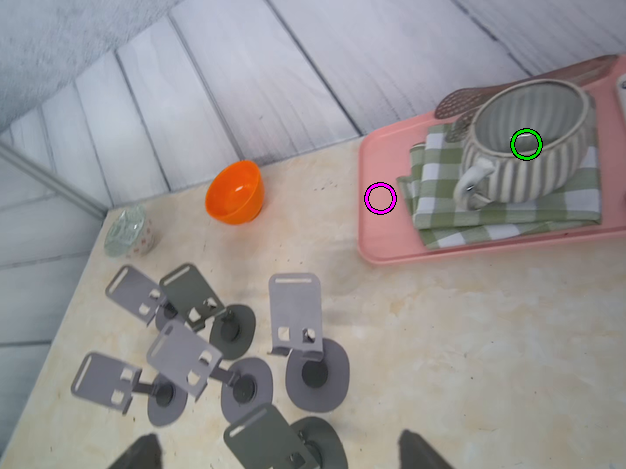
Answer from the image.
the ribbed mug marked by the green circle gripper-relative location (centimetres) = right by 23.4, up by 6.5, forward by 24.3
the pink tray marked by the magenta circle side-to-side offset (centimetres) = right by 13.8
